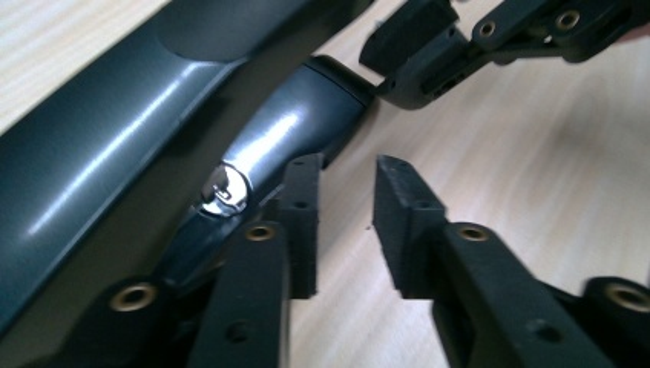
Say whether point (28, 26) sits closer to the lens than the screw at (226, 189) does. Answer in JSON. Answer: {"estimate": false}
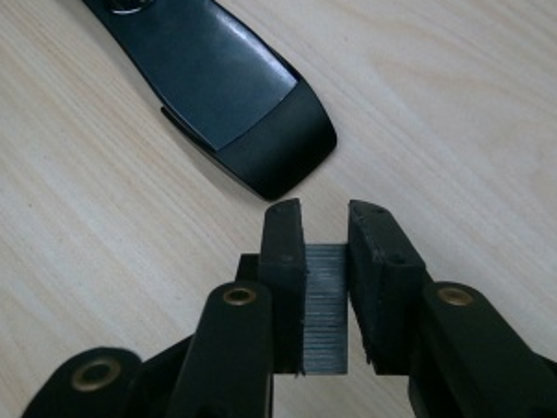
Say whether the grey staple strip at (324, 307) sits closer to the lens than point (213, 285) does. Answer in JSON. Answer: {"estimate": true}
